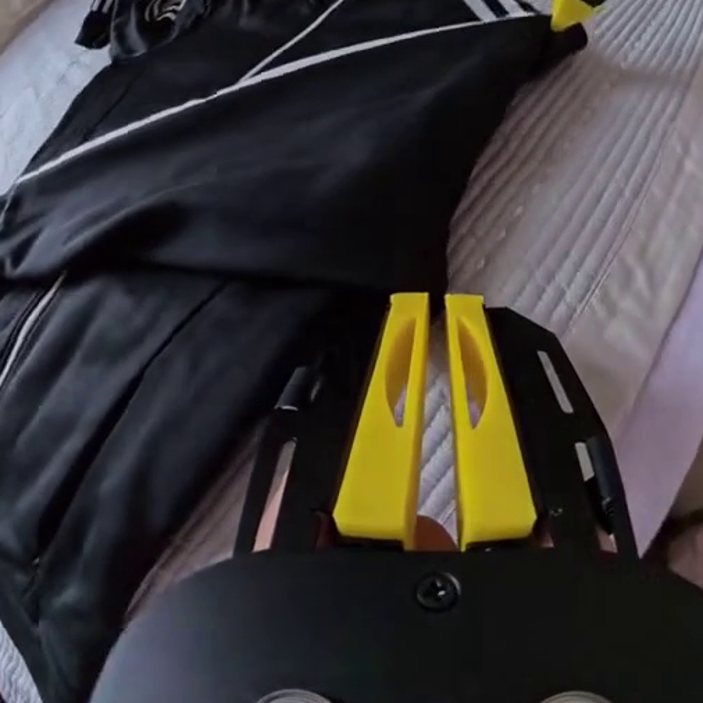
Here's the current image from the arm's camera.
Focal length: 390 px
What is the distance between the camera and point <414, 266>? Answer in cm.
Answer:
18.7 cm
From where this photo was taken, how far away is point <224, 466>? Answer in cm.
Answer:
20.0 cm
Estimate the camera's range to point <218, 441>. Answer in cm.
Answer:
19.5 cm
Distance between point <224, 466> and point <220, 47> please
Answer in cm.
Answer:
37.9 cm
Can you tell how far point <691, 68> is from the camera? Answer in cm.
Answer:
17.5 cm
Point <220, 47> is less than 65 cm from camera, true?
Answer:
yes
